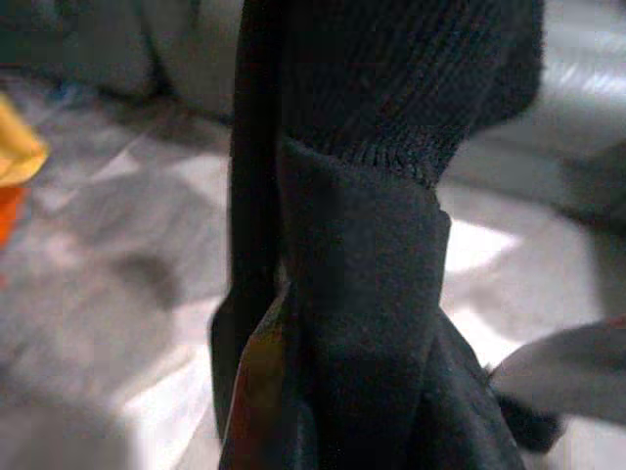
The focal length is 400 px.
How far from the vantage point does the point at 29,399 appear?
0.751 m

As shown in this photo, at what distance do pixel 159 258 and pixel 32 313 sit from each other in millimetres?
276

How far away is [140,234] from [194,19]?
50.4cm

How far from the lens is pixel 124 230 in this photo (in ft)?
3.103

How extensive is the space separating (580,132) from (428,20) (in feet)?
3.255

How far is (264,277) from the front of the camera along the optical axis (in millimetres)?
104

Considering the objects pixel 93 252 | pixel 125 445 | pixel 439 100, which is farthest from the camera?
pixel 93 252

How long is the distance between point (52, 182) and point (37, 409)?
566 mm

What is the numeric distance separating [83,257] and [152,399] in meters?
0.376

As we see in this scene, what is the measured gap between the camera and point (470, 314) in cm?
89.7

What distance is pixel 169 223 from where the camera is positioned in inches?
37.92

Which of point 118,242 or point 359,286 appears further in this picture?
point 118,242

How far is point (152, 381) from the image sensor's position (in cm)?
76.6

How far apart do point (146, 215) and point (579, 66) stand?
3.363 feet

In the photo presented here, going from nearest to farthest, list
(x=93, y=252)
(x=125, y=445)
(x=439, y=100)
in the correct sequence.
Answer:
(x=439, y=100), (x=125, y=445), (x=93, y=252)

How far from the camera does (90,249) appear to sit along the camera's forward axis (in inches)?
35.98

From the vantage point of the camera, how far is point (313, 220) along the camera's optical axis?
58 mm

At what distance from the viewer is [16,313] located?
833 mm

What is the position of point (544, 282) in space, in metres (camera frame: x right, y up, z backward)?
(0.556, -0.114, -0.951)

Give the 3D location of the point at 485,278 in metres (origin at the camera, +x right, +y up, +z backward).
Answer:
(0.412, -0.105, -0.952)

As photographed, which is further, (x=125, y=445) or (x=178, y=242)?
(x=178, y=242)

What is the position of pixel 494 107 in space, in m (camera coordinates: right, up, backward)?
(0.029, 0.021, -0.063)
